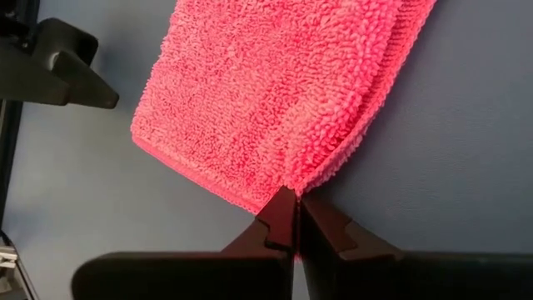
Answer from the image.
Current distance from fingertips to the towel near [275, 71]? Answer: About 58 millimetres.
